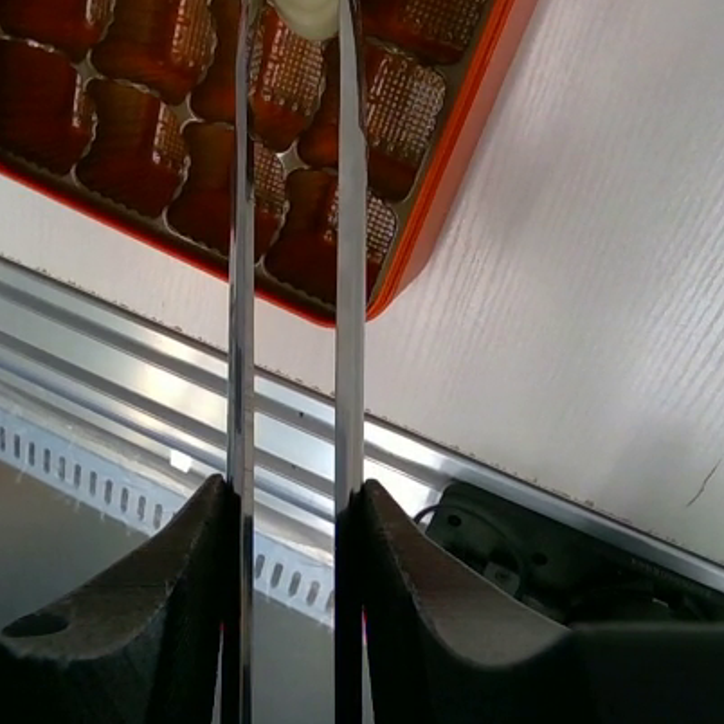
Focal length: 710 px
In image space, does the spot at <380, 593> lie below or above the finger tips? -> Below.
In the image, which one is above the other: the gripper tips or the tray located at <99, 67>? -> The tray located at <99, 67>.
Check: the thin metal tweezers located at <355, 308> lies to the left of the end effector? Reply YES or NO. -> NO.
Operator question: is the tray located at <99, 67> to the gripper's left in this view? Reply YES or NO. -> YES.
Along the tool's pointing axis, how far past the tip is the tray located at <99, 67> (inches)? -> About 6.7 in.
